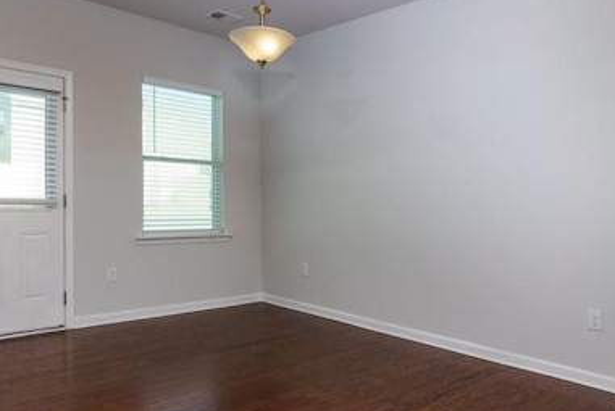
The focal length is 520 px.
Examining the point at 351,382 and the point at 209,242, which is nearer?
the point at 351,382

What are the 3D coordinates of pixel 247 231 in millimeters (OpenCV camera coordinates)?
(-637, 272, 5373)

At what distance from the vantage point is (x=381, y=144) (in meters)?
4.39

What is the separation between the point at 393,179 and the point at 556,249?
1.35 meters

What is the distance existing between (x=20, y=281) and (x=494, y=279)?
3555 mm

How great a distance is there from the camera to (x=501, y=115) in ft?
12.1

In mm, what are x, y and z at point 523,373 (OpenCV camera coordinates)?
(1390, 1088, 3442)

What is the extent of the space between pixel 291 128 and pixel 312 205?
2.72ft

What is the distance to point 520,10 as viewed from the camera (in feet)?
11.8

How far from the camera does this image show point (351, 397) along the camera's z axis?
287 centimetres

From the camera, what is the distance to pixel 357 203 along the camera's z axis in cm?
457

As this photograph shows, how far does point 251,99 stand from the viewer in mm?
5429

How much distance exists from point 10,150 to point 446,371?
3.54 meters

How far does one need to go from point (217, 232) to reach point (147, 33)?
1.99 meters

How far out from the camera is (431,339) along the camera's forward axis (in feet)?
13.3

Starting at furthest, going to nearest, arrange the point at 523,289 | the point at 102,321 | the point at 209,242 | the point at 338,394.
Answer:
the point at 209,242
the point at 102,321
the point at 523,289
the point at 338,394

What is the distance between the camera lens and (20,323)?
388cm

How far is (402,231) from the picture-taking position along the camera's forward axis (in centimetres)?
424

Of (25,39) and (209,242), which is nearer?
(25,39)

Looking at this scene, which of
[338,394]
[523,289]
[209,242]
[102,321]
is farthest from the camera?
[209,242]

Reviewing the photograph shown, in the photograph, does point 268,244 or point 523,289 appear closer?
point 523,289

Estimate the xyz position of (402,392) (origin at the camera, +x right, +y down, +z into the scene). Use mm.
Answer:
(535, 1067, 2975)

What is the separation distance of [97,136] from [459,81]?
9.69ft
